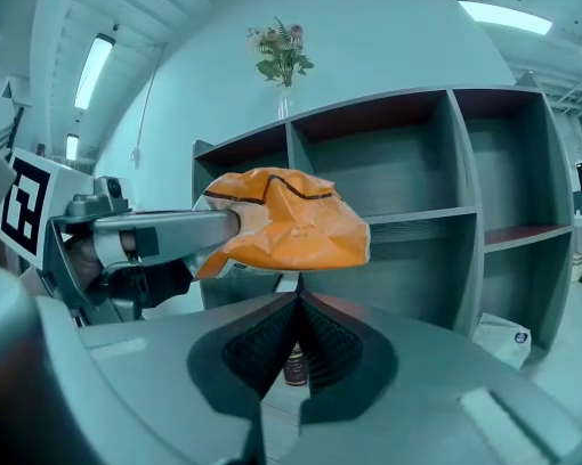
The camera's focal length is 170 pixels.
Ranking the spot at pixel <315, 112> and the spot at pixel <167, 293> by distance from the camera, which comes out farther?
The spot at pixel <315, 112>.
How far is the spot at pixel <283, 54> from me, looking through this camera?
28.4 centimetres.
From this vantage point, how far off is the spot at pixel <363, 285>?
39.2 centimetres.
In terms of distance from the camera, by what margin does the spot at pixel <420, 137> exceed the spot at pixel <357, 223>?
13.8 centimetres.
Depth to the spot at pixel <344, 291>, please.
41.4 centimetres.
Give the 3D distance separating the spot at pixel <357, 223> and the spot at pixel <363, 285>.
29.1 centimetres.
